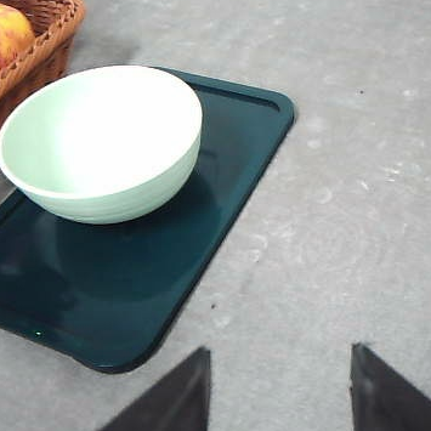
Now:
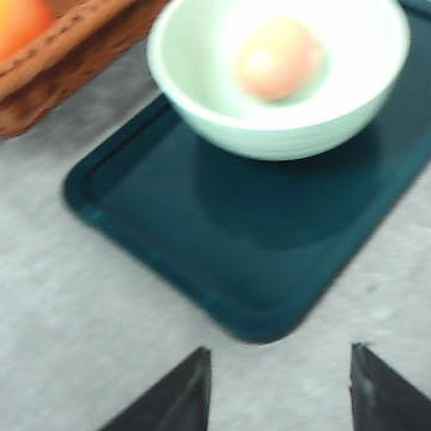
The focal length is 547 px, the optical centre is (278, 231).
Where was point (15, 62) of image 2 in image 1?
out of view
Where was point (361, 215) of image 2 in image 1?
[196, 252]
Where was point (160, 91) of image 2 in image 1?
[14, 189]
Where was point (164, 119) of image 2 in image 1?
[21, 211]
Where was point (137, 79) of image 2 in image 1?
out of view
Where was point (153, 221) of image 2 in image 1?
[20, 295]
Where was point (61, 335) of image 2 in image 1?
out of view
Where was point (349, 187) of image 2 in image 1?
[184, 233]
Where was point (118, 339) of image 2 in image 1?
[1, 399]
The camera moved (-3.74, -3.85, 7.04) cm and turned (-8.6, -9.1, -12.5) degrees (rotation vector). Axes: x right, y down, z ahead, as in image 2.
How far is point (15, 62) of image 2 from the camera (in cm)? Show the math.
In image 1: out of view, so can't triangulate
Depth by eye ≈ 29.1 cm
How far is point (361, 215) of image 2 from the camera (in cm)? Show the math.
In image 1: (196, 252)
Lens distortion: small
Without the rotation = (196, 252) rotated by (8.6, 9.1, 12.5) degrees = (289, 162)
Parallax in x = 289 - 361 = -72 px
Pixels from centre = 289 - 278 = 11 px
Depth = (focal length · move right - pixels from centre · move ahead) / parallax = (547 · (-3.74) - 11 · 7.04) / (-72) = (-2045.78 - 77.44) / (-72) = -2123.22 / (-72) = 29.5 cm
